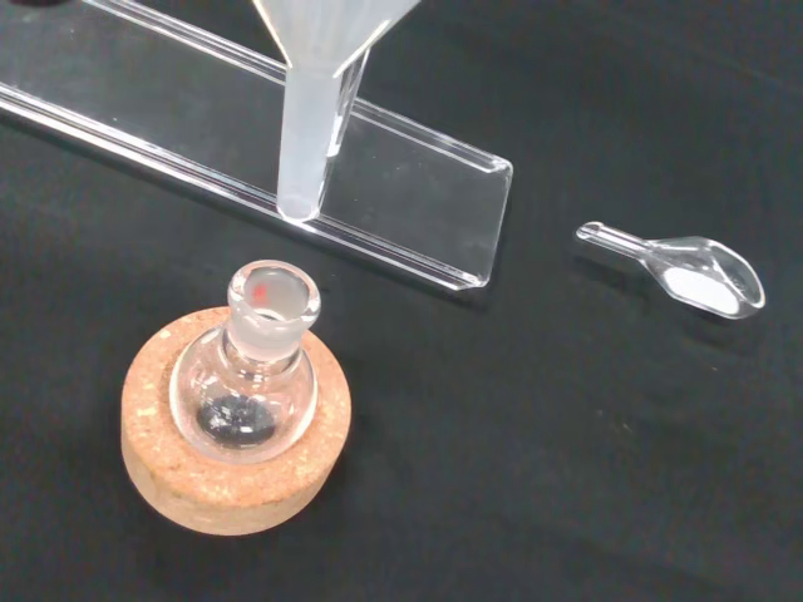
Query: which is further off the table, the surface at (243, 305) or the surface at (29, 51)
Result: The surface at (243, 305).
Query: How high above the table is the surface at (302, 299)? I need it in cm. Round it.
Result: 9 cm.
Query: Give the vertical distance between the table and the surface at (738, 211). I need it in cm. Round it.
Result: 0 cm.
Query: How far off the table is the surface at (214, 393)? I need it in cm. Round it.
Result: 4 cm.
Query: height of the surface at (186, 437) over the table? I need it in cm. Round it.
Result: 3 cm.
